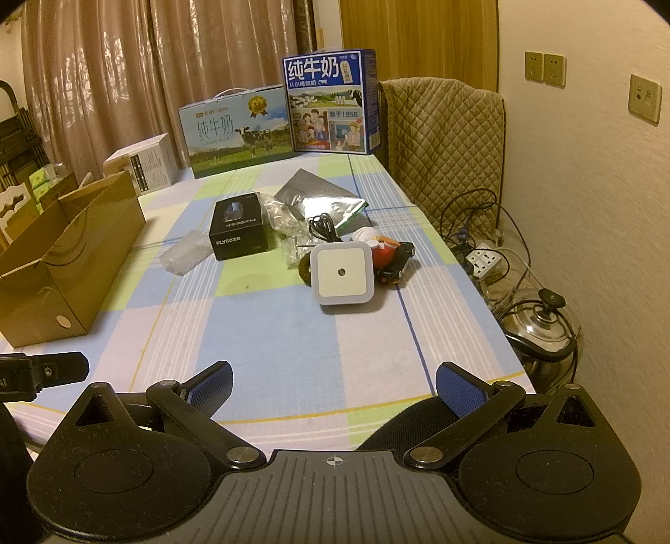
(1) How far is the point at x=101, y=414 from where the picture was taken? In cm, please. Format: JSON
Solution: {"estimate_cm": 6.6}
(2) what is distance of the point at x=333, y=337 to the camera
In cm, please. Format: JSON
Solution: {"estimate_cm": 30.6}
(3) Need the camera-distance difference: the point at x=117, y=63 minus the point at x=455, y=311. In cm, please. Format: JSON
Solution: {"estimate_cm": 74.4}
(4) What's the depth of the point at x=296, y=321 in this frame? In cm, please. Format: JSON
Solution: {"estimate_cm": 32.9}
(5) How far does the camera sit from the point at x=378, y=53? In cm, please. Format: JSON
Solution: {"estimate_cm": 68.3}
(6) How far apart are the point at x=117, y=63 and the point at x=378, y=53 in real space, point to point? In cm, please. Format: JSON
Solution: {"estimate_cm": 149.5}
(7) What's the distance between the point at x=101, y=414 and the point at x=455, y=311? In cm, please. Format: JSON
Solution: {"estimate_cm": 31.8}
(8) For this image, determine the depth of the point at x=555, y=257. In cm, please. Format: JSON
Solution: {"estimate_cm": 71.0}
